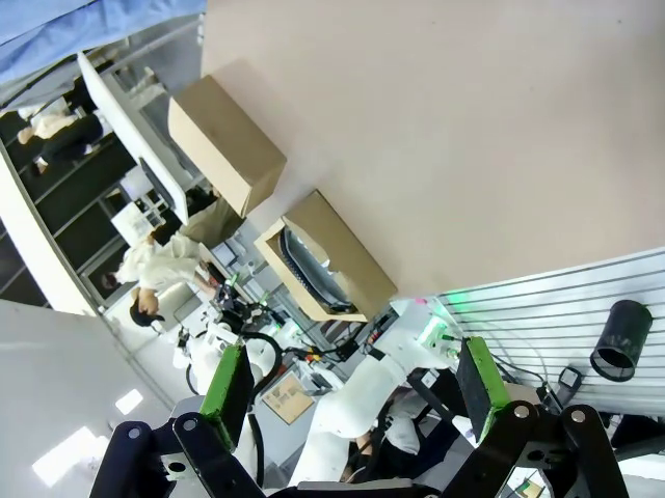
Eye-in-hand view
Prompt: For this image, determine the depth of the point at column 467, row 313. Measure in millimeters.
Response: 847 mm

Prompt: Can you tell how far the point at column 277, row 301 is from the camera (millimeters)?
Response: 2633 mm

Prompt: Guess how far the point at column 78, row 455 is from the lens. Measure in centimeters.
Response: 220.2 cm

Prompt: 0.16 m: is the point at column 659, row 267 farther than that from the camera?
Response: Yes

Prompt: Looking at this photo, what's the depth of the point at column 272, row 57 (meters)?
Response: 0.483 m

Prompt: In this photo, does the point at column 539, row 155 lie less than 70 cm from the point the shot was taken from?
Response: Yes

